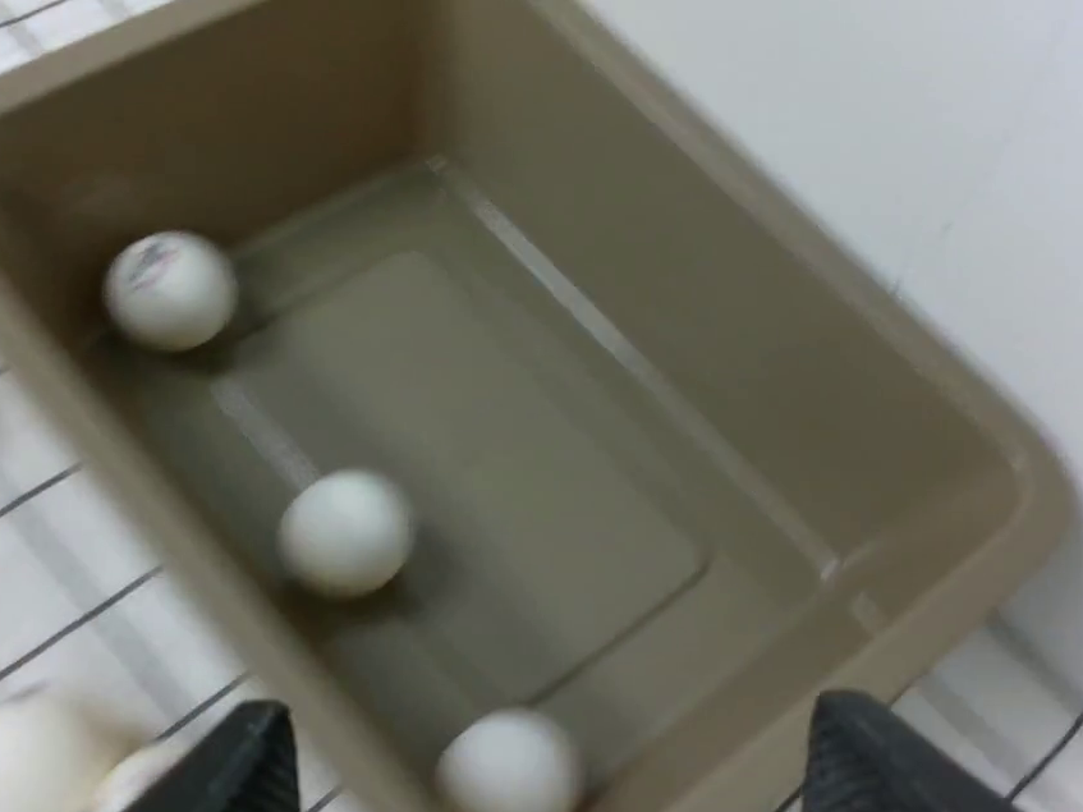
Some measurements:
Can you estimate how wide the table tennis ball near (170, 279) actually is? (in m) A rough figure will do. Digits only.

0.04

